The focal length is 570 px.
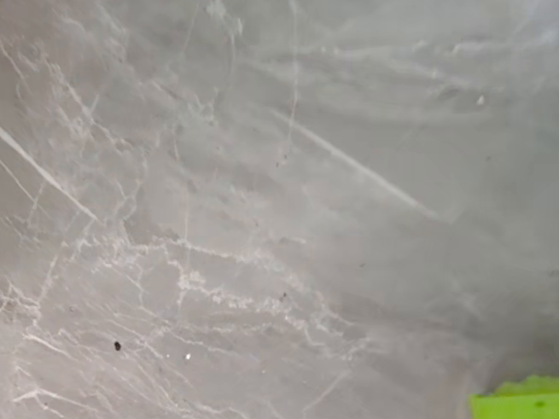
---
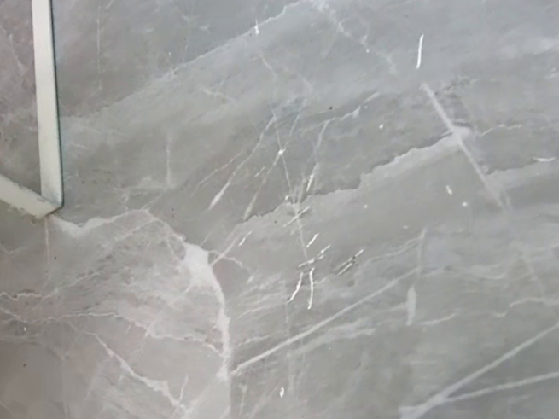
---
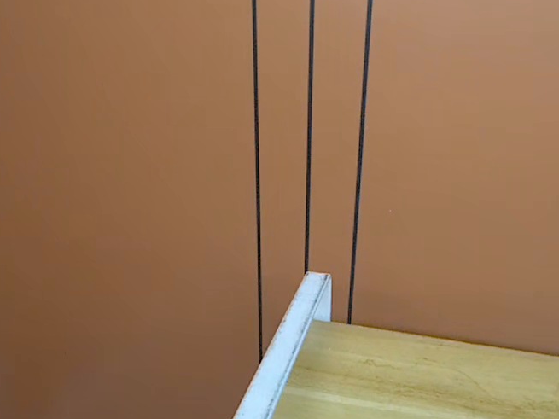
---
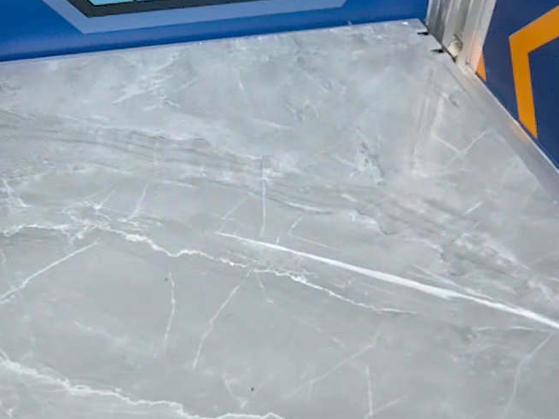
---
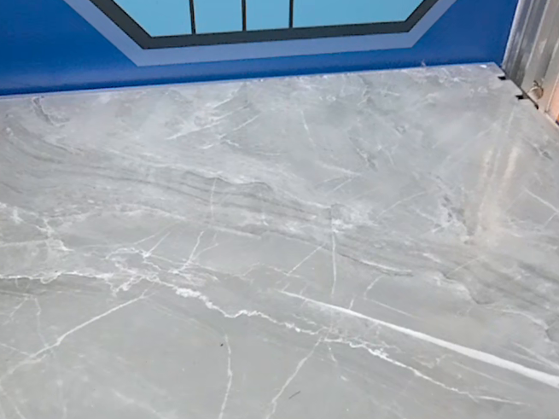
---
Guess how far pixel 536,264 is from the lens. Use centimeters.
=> 28.2 cm
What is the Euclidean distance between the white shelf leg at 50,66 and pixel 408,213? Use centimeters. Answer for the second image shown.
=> 20.1 cm
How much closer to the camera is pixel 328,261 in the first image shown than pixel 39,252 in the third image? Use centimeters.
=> 33.2 cm
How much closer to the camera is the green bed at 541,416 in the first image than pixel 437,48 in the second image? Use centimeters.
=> 8.4 cm
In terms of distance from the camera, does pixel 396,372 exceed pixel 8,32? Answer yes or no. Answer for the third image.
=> No
